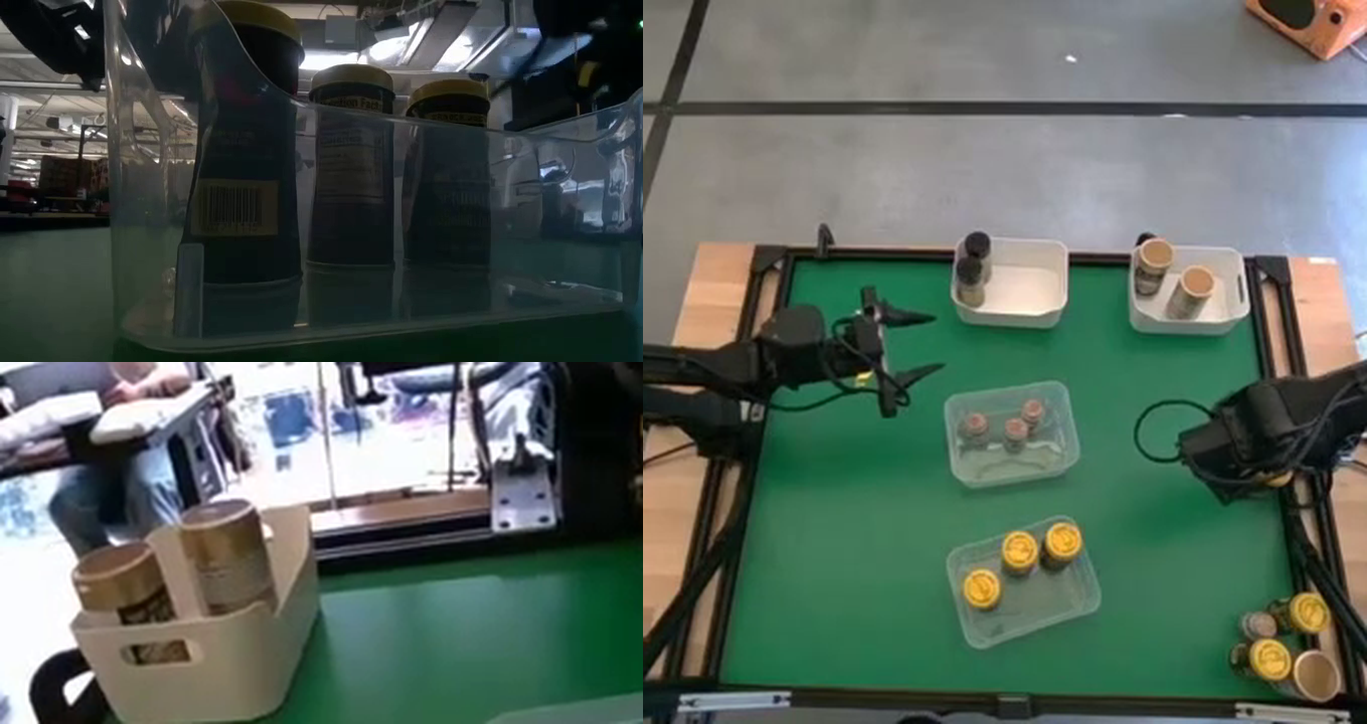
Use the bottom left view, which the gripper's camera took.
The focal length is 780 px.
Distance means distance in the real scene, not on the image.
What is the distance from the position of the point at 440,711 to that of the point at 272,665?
10.9 centimetres

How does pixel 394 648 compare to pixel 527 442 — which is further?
pixel 527 442

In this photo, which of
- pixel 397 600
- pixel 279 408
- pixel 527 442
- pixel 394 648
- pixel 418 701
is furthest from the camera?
pixel 279 408

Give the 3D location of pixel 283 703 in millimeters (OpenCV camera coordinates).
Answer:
(-26, 108, 513)

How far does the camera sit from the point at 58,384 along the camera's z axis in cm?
236.9

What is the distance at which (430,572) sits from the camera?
0.66m

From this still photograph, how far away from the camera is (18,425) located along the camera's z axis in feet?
7.16

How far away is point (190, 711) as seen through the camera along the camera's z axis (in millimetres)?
499

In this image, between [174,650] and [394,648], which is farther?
[394,648]

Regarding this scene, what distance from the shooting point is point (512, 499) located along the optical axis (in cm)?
71.8

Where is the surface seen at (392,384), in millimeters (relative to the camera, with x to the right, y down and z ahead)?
(96, -221, 1151)

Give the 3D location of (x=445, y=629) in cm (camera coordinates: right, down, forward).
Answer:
(8.7, 6.3, 56.6)

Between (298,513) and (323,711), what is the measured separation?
0.572 feet

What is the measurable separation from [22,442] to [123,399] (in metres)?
0.35

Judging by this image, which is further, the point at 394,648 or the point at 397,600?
the point at 397,600

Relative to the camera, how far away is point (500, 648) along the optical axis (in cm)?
52.9

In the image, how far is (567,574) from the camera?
0.61 m

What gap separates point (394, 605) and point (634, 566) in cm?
17.6

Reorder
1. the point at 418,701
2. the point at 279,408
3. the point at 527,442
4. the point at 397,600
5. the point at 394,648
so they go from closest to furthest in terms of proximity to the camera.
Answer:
the point at 418,701 < the point at 394,648 < the point at 397,600 < the point at 527,442 < the point at 279,408

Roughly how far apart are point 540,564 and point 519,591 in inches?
1.69

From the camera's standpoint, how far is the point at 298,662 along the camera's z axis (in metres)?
0.55

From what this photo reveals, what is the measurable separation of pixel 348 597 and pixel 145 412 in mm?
1618

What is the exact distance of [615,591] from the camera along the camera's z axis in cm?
57.1
